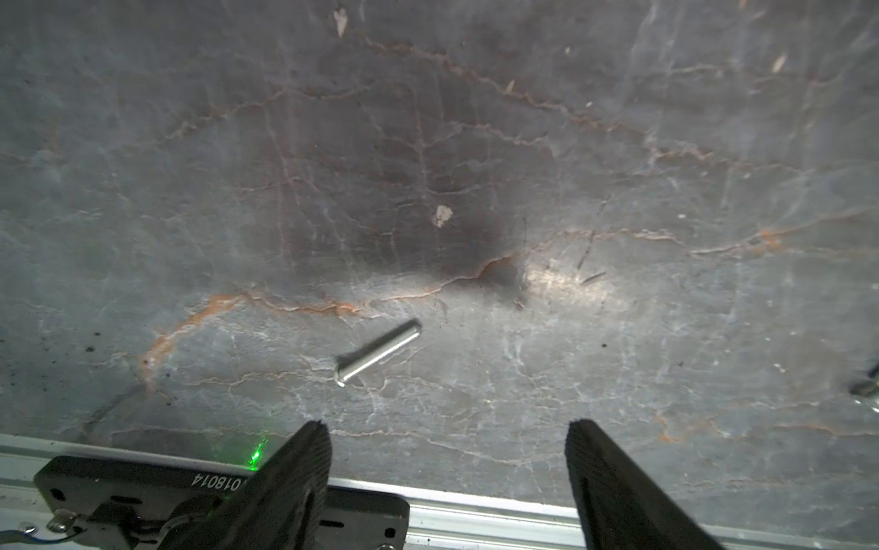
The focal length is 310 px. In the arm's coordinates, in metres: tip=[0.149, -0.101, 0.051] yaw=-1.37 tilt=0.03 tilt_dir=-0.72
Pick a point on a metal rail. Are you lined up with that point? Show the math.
Metal rail: pixel (475, 514)
Going straight down, the gripper lands at: (440, 351)
Offset right in the image ~ 0.019 m
Offset up in the image ~ -0.118 m
Image right, in the arm's axes = (cos(yaw), sin(yaw)) = (cos(-1.37), sin(-1.37)) = (0.199, -0.980)
Image up, in the arm's axes = (-sin(yaw), cos(yaw)) = (0.980, 0.199)
Move = offset right * image right + offset up * image up = 0.019 * (0.199, -0.980) + (-0.118) * (0.980, 0.199) = (-0.112, -0.042) m
New position = tip + move = (0.149, -0.101) + (-0.112, -0.042) = (0.037, -0.143) m
Length of the move = sqrt((-0.112)**2 + (-0.042)**2) = 0.120 m
Lined up (within 0.02 m)? 0.120 >= 0.02, so no
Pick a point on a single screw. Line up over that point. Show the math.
Single screw: pixel (378, 353)
Going straight down, the gripper lands at: (440, 351)
Offset right in the image ~ -0.026 m
Offset up in the image ~ 0.001 m
Image right, in the arm's axes = (cos(yaw), sin(yaw)) = (cos(-1.37), sin(-1.37)) = (0.199, -0.980)
Image up, in the arm's axes = (-sin(yaw), cos(yaw)) = (0.980, 0.199)
Move = offset right * image right + offset up * image up = -0.026 * (0.199, -0.980) + 0.001 * (0.980, 0.199) = (-0.004, 0.026) m
New position = tip + move = (0.149, -0.101) + (-0.004, 0.026) = (0.145, -0.075) m
Length of the move = sqrt((-0.004)**2 + 0.026**2) = 0.026 m
Already lined up (within 0.02 m)? 0.026 >= 0.02, so no
